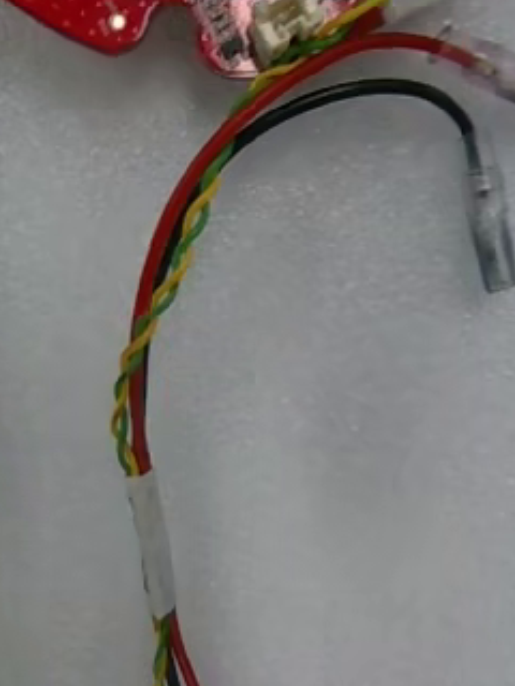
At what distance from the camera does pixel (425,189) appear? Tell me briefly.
About 0.128 m from the camera.
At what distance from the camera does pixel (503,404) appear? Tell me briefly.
About 0.132 m from the camera.
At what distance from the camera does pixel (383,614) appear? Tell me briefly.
About 0.137 m from the camera.
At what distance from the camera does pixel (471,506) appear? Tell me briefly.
About 0.134 m from the camera.
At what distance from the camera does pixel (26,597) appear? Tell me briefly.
About 0.139 m from the camera.
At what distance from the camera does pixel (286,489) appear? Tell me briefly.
About 0.135 m from the camera.
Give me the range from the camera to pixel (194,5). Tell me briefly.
0.116 m, roughly.
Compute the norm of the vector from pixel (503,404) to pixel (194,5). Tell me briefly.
Close to 0.072 m.
